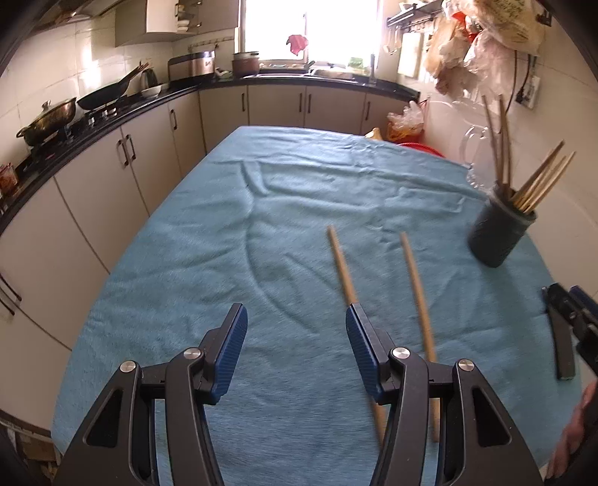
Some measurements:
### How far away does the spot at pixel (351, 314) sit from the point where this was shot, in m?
around 0.107 meters

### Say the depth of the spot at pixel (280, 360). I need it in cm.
around 16.2 centimeters

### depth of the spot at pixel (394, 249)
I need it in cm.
around 25.2 centimeters

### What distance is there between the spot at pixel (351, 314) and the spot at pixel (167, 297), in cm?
around 16.9 centimeters

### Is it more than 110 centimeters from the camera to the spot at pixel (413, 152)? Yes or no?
no

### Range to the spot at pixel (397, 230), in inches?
around 10.9 inches

